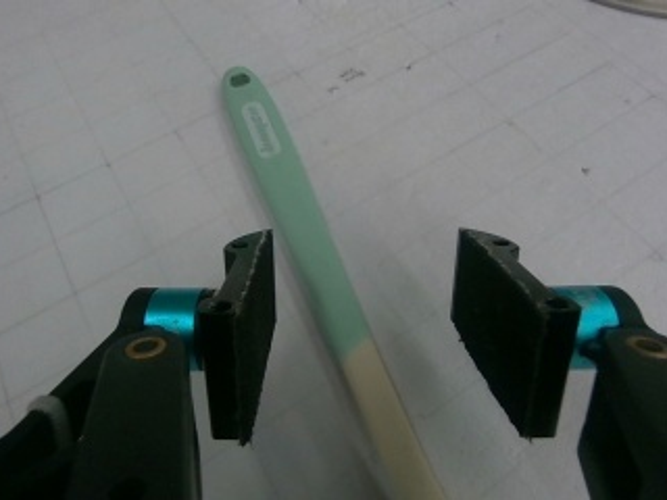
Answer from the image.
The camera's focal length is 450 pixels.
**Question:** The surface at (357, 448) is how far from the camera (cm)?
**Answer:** Approximately 11 centimetres

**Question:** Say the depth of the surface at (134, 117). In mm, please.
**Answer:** Approximately 155 millimetres

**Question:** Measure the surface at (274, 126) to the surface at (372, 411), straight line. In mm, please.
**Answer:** Approximately 95 millimetres

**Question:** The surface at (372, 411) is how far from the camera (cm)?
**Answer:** Approximately 11 centimetres

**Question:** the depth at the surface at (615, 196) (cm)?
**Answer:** Approximately 14 centimetres

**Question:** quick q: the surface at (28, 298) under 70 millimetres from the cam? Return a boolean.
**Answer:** False

